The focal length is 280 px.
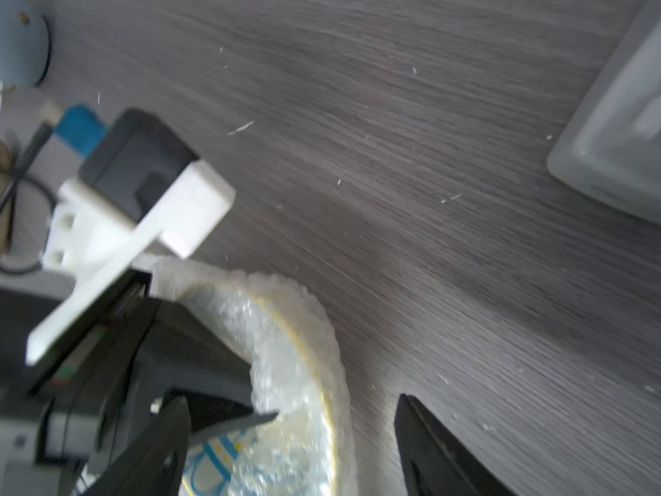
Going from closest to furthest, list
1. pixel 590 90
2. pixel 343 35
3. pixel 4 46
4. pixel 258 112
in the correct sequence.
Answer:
1. pixel 590 90
2. pixel 343 35
3. pixel 258 112
4. pixel 4 46

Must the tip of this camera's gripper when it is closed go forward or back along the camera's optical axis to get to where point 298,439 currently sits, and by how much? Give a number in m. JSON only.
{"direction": "forward", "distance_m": 0.031}

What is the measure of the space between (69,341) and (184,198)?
0.08m

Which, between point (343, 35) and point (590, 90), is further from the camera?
point (343, 35)

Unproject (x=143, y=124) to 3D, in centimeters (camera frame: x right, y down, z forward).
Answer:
(-6.3, -3.9, 8.7)

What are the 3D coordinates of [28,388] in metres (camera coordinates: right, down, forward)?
(-0.102, 0.045, 0.083)

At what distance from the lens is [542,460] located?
13.3 cm

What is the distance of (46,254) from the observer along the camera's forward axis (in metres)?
0.10

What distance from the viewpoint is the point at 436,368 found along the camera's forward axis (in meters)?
0.15

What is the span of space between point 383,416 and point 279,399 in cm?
6.6

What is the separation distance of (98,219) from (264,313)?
73mm

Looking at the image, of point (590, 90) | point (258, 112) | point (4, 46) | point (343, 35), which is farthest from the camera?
point (4, 46)

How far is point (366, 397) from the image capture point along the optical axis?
0.16 m

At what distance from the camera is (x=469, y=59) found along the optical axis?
0.14 m

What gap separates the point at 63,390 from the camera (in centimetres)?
8.6

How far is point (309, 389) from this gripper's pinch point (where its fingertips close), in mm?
31

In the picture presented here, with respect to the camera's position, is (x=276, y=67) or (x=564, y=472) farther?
(x=276, y=67)

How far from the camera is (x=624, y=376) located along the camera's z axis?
0.12m

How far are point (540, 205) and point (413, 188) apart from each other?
0.172 ft

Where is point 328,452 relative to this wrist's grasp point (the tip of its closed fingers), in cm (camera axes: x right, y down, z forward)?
(0.8, 3.1, 2.5)

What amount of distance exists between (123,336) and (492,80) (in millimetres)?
196

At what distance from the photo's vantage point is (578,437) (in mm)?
128

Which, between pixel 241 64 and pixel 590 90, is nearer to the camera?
pixel 590 90

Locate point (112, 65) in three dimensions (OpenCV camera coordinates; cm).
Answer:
(-20.3, -15.8, 23.9)

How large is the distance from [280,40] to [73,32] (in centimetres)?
26.7

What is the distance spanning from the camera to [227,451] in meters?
0.13

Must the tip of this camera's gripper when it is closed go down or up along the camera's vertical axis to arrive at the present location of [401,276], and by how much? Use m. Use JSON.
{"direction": "up", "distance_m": 0.037}
